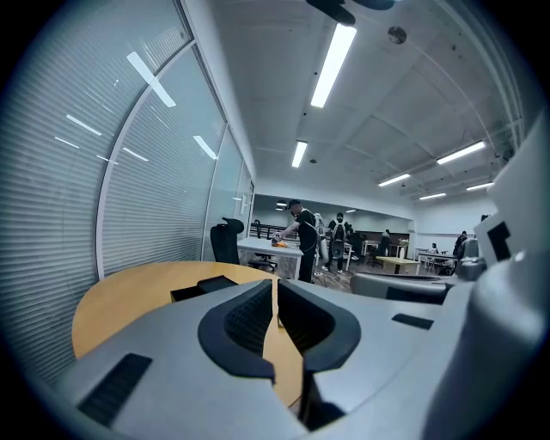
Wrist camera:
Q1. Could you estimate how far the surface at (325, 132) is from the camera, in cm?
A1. 287.0 centimetres

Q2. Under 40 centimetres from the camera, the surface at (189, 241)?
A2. nope

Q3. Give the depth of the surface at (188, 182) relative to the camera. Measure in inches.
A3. 37.2 inches

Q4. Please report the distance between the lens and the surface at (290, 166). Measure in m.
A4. 4.418 metres

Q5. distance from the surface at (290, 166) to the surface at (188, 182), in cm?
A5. 402.6 centimetres

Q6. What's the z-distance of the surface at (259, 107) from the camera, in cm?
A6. 224.2 centimetres

